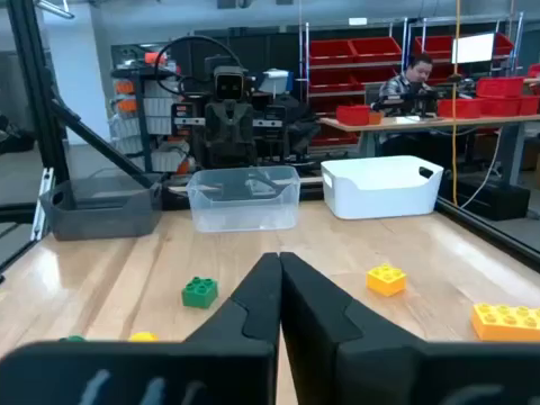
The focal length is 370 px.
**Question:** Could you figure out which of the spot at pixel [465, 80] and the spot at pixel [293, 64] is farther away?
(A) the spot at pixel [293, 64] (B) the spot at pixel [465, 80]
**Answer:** A

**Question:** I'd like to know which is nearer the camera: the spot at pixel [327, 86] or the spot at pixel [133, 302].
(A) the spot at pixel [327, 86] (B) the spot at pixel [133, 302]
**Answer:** B

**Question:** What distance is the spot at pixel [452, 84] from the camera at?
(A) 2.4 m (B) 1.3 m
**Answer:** A

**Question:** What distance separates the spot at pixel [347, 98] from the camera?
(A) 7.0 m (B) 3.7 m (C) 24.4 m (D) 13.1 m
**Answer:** B

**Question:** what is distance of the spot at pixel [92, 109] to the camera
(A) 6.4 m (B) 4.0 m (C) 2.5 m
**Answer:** B

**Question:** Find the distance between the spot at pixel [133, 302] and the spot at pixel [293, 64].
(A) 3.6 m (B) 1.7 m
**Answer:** A

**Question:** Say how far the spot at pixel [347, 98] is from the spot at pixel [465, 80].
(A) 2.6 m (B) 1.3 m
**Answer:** B

